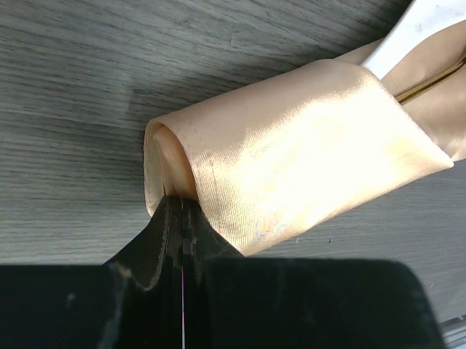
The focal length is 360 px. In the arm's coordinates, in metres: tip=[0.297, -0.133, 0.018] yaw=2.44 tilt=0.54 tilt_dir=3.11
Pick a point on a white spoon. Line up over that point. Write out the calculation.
White spoon: at (446, 1)
Going straight down, the gripper lands at: (173, 196)
Error right in the picture ~ 0.126 m
Error up in the picture ~ 0.074 m
Picture right, in the arm's axes = (cos(yaw), sin(yaw)) = (cos(2.44), sin(2.44)) = (-0.764, 0.645)
Picture up, in the arm's axes = (-sin(yaw), cos(yaw)) = (-0.645, -0.764)
Move = error right * picture right + error up * picture up = 0.126 * (-0.764, 0.645) + 0.074 * (-0.645, -0.764) = (-0.144, 0.025) m
Goal = tip + move = (0.297, -0.133) + (-0.144, 0.025) = (0.153, -0.108) m
Length of the move = sqrt((-0.144)**2 + 0.025**2) = 0.146 m
Already lined up (within 0.02 m)? 0.146 >= 0.02, so no
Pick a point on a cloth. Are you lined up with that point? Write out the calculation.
Cloth: at (276, 155)
Going straight down, the gripper lands at: (173, 196)
Error right in the picture ~ 0.033 m
Error up in the picture ~ 0.026 m
Picture right, in the arm's axes = (cos(yaw), sin(yaw)) = (cos(2.44), sin(2.44)) = (-0.764, 0.645)
Picture up, in the arm's axes = (-sin(yaw), cos(yaw)) = (-0.645, -0.764)
Move = error right * picture right + error up * picture up = 0.033 * (-0.764, 0.645) + 0.026 * (-0.645, -0.764) = (-0.042, 0.001) m
Goal = tip + move = (0.297, -0.133) + (-0.042, 0.001) = (0.255, -0.132) m
Length of the move = sqrt((-0.042)**2 + 0.001**2) = 0.042 m
Lined up (within 0.02 m)? 0.042 >= 0.02, so no
